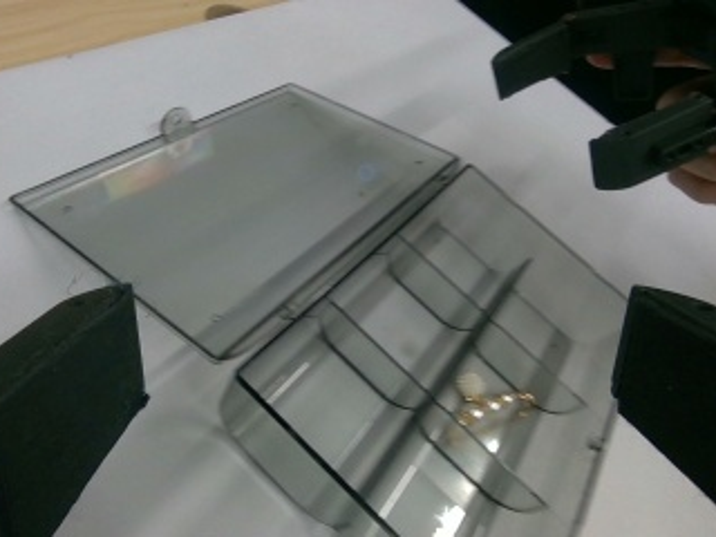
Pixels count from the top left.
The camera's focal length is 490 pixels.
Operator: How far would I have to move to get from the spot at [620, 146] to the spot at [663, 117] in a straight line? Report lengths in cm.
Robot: 2 cm.
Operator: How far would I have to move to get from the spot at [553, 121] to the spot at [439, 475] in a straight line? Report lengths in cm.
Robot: 34 cm.
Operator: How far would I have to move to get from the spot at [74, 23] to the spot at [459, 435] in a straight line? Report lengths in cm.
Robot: 34 cm.
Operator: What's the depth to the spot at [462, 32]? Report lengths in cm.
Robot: 46 cm.
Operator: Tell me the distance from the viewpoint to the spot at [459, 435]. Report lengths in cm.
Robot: 22 cm.
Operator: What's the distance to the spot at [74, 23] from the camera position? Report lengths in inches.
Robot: 12 in.
